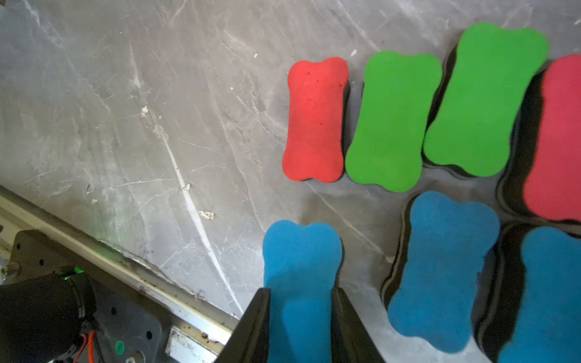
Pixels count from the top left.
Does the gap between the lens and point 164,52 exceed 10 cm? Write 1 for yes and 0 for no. 1
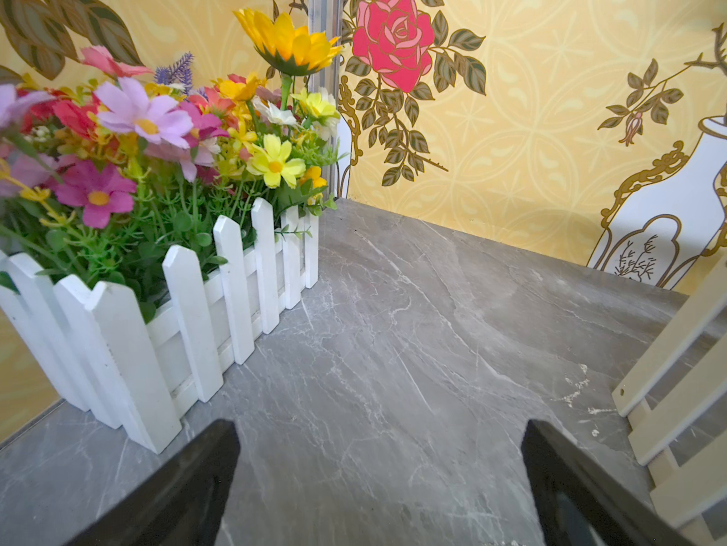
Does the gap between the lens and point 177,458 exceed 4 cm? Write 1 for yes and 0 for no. 1
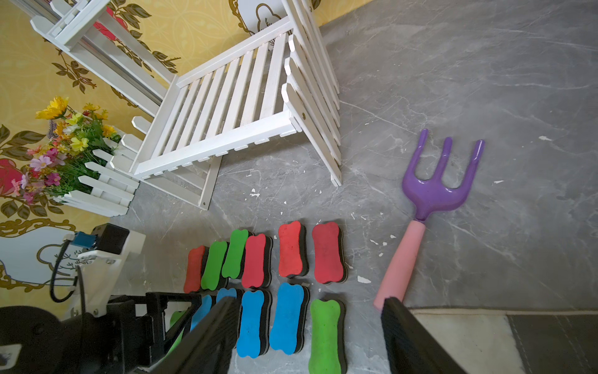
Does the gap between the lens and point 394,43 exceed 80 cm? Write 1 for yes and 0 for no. 0
